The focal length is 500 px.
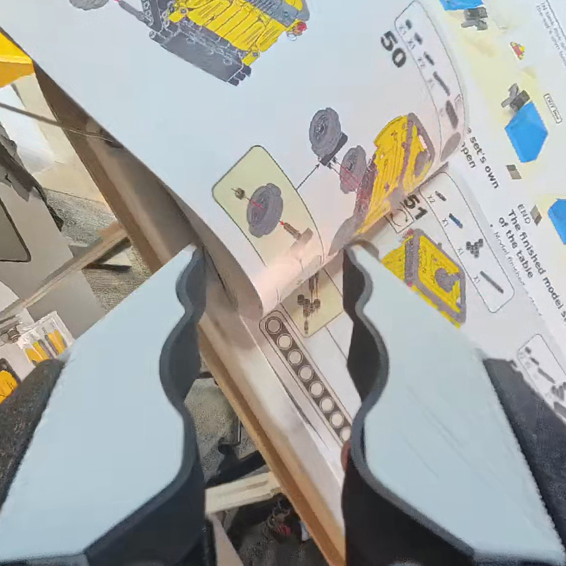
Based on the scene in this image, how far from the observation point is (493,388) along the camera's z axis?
86 millimetres

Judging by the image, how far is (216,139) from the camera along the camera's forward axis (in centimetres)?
15.3

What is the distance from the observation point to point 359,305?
0.116m

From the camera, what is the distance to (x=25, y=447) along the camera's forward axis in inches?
2.93

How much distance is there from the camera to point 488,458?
0.241ft

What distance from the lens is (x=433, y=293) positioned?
23.2 centimetres

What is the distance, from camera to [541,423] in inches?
3.14

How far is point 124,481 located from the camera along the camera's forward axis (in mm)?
69

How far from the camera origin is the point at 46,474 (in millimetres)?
70

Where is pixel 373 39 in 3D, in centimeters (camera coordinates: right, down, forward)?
(3.1, -8.4, 17.8)
